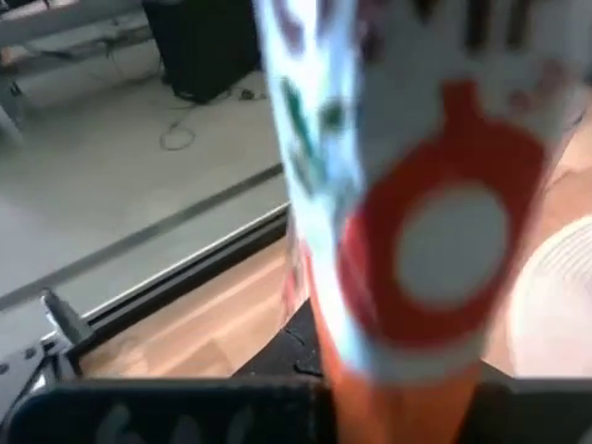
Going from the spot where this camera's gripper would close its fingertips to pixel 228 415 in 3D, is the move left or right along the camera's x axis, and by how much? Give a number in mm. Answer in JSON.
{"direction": "left", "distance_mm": 20}

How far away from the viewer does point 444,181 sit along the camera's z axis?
48 mm

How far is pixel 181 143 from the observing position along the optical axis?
7.008ft

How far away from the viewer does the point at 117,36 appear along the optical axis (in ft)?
9.002

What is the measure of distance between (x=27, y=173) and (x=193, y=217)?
1.087m

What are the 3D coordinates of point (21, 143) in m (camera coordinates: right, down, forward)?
(-1.588, -0.453, 2.353)

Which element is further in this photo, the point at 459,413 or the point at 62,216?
the point at 62,216

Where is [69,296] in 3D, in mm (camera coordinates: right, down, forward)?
(-846, 280, 1513)

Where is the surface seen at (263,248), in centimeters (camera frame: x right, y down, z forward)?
(-3.3, 2.7, 40.7)

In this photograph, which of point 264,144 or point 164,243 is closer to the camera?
point 164,243

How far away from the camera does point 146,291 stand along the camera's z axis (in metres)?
0.372

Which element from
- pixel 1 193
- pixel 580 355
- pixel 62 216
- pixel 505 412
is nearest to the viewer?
pixel 505 412

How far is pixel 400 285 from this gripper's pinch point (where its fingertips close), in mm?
59

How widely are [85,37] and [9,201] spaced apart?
1326mm

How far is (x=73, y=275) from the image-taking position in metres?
1.582

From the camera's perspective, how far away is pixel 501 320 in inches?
12.54

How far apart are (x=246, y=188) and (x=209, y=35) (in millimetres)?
975

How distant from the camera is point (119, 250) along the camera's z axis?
1.642m

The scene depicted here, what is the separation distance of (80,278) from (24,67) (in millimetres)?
1708

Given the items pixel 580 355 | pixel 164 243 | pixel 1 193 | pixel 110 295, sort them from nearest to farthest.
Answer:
pixel 580 355
pixel 110 295
pixel 164 243
pixel 1 193

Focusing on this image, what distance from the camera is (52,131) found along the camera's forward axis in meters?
2.408

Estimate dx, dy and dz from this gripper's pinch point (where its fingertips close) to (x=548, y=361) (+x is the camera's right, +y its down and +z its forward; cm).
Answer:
(17.5, 8.5, 18.1)

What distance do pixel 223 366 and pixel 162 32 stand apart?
2.232 metres

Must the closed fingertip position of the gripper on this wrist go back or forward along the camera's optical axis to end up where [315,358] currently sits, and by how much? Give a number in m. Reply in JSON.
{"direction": "back", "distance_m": 0.045}

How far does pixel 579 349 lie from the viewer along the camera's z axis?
0.960ft

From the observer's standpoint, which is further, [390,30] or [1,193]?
[1,193]

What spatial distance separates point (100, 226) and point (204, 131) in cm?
75.1
